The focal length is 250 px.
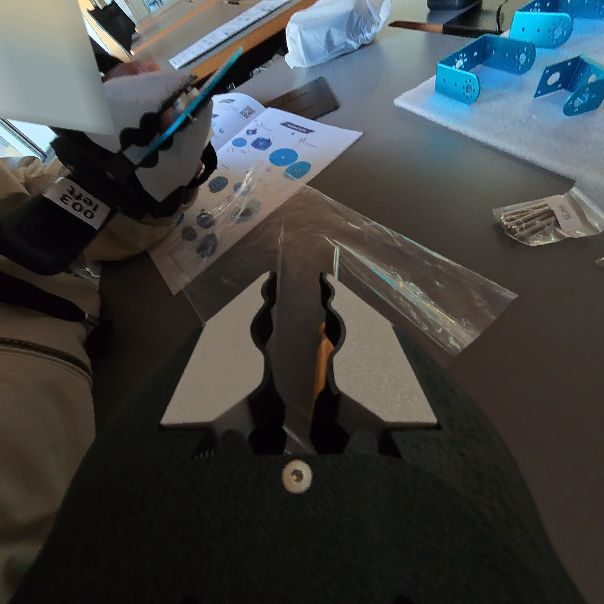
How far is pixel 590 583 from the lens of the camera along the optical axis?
97 mm

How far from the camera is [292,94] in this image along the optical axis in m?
0.428

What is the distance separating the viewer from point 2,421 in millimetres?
156

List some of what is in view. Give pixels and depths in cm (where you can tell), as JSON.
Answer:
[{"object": "dark table", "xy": [425, 183], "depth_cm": 23.0}, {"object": "black plate", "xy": [304, 98], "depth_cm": 40.5}, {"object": "disc", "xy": [222, 70], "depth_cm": 11.9}, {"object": "orange-handled screwdriver", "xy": [321, 359]}, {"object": "open instruction booklet", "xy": [287, 143], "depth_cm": 34.9}, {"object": "white foam sheet", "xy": [490, 131], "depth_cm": 23.1}]

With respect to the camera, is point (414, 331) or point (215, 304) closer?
point (414, 331)

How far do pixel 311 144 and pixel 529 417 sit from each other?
13.58 inches

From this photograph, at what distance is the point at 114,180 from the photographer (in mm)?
200

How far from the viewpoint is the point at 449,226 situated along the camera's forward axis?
0.198 m

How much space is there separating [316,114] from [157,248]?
0.289 metres

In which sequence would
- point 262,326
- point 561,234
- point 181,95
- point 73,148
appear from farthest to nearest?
point 73,148 → point 561,234 → point 181,95 → point 262,326

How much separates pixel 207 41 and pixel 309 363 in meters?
1.271

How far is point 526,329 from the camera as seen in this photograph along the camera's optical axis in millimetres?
146

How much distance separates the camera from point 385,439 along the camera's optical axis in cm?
6.3

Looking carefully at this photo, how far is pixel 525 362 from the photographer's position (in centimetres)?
13.8

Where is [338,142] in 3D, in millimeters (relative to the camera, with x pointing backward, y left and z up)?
(-310, -44, 195)

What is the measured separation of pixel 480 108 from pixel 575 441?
292 mm

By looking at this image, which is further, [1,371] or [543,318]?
[1,371]

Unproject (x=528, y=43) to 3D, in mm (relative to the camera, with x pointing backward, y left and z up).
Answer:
(-236, -210, 240)
